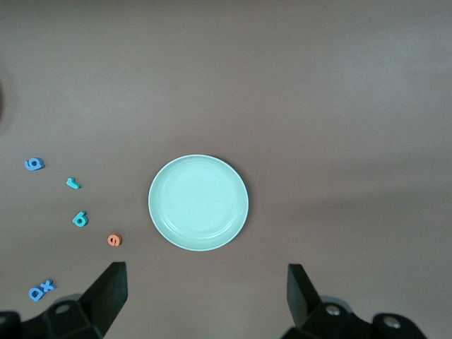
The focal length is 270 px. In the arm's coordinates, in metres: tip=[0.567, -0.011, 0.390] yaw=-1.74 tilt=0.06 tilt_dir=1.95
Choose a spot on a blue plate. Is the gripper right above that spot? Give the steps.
Blue plate: at (198, 195)
Spot straight below the gripper: (230, 172)
Offset right in the image ≈ -0.066 m
Offset up in the image ≈ -0.051 m
Image right, in the arm's axes = (cos(yaw), sin(yaw)) = (cos(-1.74), sin(-1.74)) = (-0.168, -0.986)
Image up, in the arm's axes = (-sin(yaw), cos(yaw)) = (0.986, -0.168)
Move = offset right × image right + offset up × image up = -0.066 × (-0.168, -0.986) + (-0.051) × (0.986, -0.168) = (-0.039, 0.074) m
Goal = tip + move = (0.567, -0.011) + (-0.039, 0.074) = (0.528, 0.063) m
Distance to move = √((-0.039)² + 0.074²) = 0.084 m
Lined up (within 0.02 m)? 0.084 ≥ 0.02, so no
